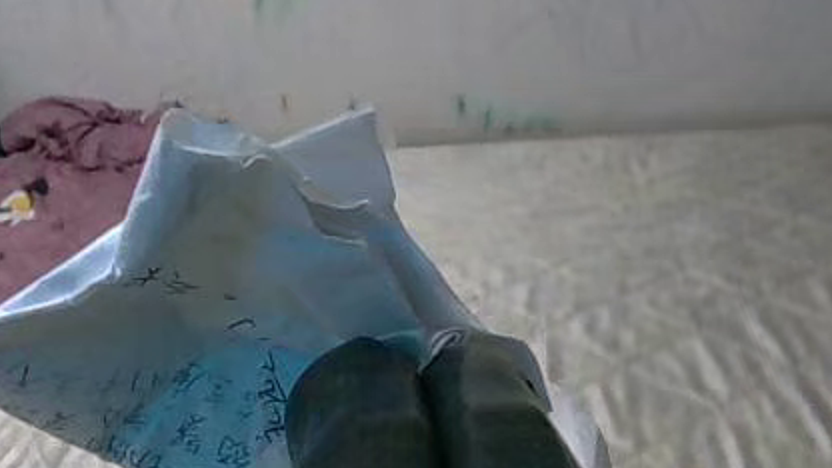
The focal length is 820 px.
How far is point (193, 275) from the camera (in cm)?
9.9
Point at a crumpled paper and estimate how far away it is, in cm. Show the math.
Pixel: (195, 351)
Edge pixels: (99, 455), (383, 154)
Apparent span = sqrt((383 - 99)**2 + (455 - 154)**2) = 414 px
Actual span ~ 5.8 cm
Depth = focal length * actual span / apparent span = 820 * 5.8 / 414 = 11.5 cm
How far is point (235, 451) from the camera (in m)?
0.11
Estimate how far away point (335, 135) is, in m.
0.11
